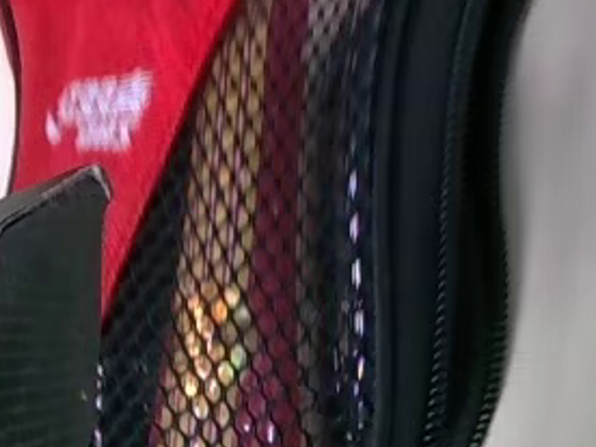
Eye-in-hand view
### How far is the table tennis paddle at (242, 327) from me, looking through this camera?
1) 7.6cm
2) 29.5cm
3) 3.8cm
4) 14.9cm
4)

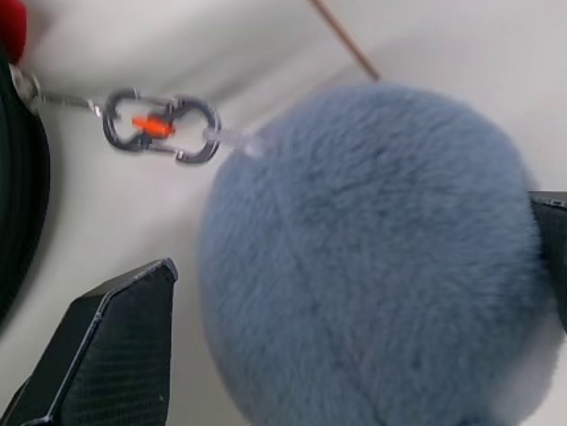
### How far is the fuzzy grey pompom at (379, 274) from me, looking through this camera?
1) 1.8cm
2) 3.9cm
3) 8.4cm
3)

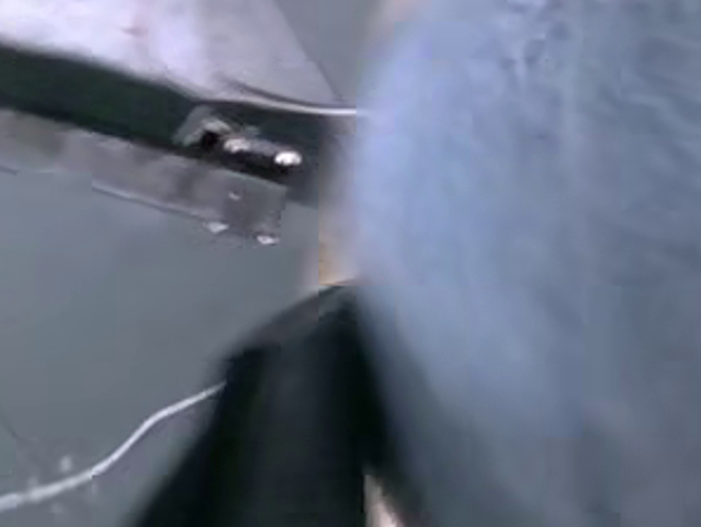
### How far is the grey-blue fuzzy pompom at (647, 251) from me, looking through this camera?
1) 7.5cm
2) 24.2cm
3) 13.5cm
1)

